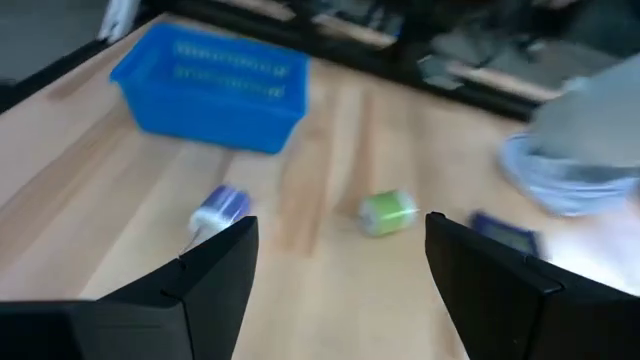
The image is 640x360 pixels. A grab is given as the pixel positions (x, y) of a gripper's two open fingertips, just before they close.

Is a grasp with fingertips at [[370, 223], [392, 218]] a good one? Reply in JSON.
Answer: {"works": false, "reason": "too_narrow"}

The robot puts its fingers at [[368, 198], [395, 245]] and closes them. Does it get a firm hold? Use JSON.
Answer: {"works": true}

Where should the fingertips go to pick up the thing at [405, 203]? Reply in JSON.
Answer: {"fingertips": [[361, 196], [391, 250]]}

